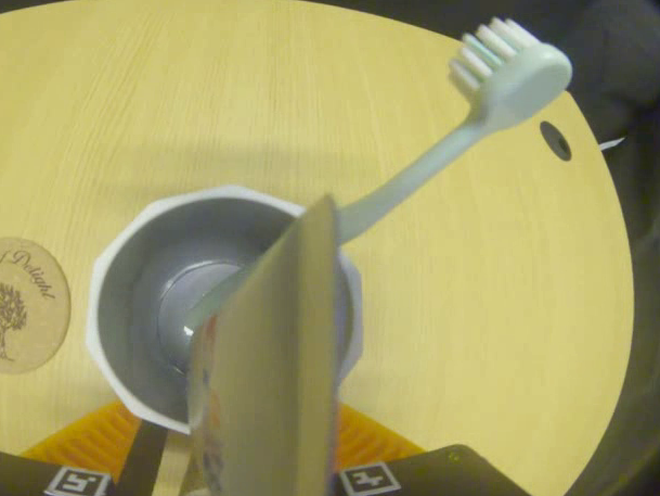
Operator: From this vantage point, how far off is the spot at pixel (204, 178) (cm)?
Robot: Measured from the camera, the spot at pixel (204, 178) is 18.7cm away.
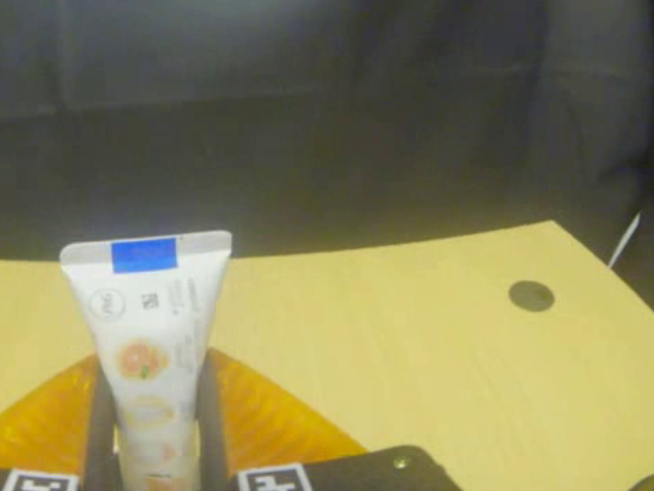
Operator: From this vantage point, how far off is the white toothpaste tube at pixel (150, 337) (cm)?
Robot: Measured from the camera, the white toothpaste tube at pixel (150, 337) is 11.8cm away.
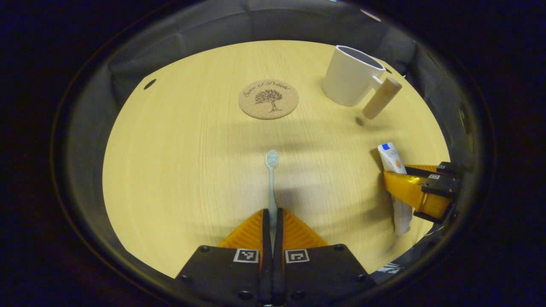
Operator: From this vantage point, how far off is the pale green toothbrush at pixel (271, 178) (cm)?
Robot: Measured from the camera, the pale green toothbrush at pixel (271, 178) is 17.3cm away.
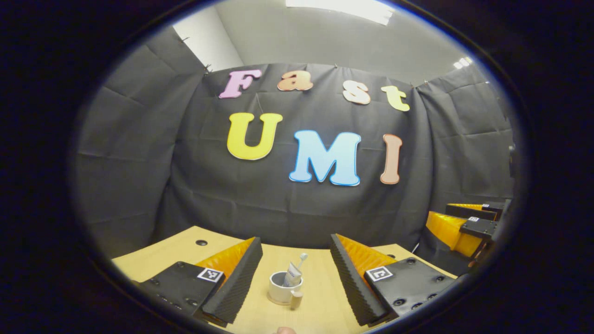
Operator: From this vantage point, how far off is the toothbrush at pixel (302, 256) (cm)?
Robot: Measured from the camera, the toothbrush at pixel (302, 256) is 34.3cm away.
